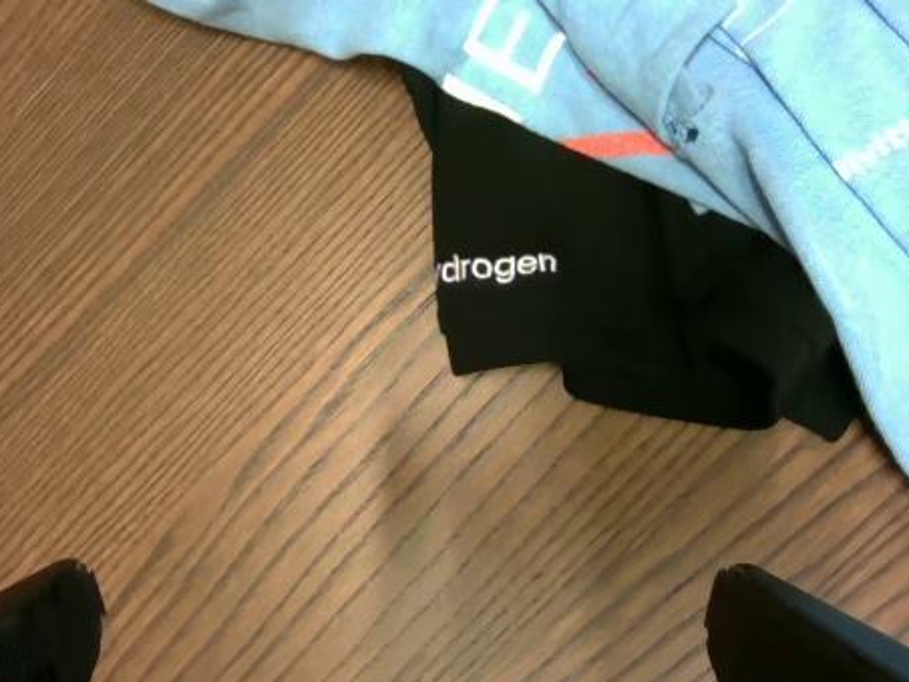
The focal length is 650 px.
Q1. Not the length, the width: how wide is the black garment @ [660, 300]?
Options: 0.070 metres | 0.049 metres
A1. 0.070 metres

Q2. Longest visible extent of the black garment @ [660, 300]?
Options: 0.147 metres | 0.087 metres
A2. 0.147 metres

